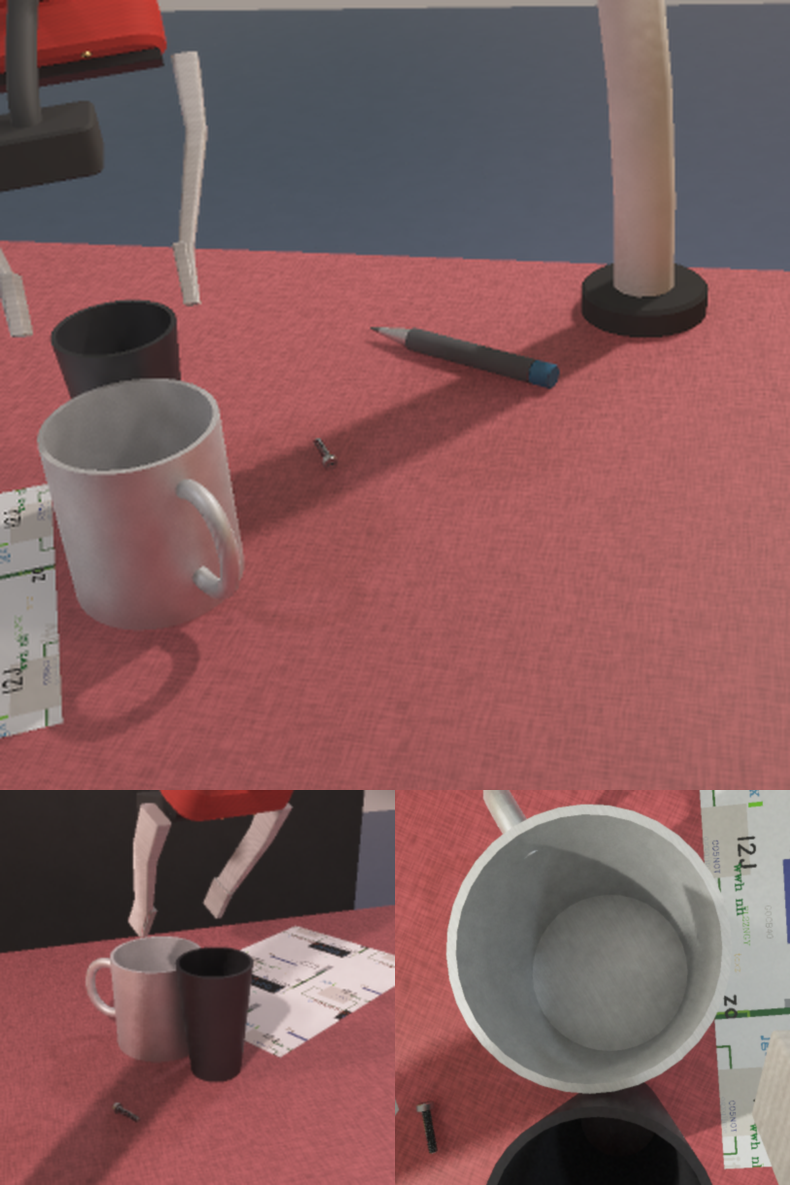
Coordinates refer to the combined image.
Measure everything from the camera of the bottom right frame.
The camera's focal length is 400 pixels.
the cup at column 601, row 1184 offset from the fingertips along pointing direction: 58 millimetres
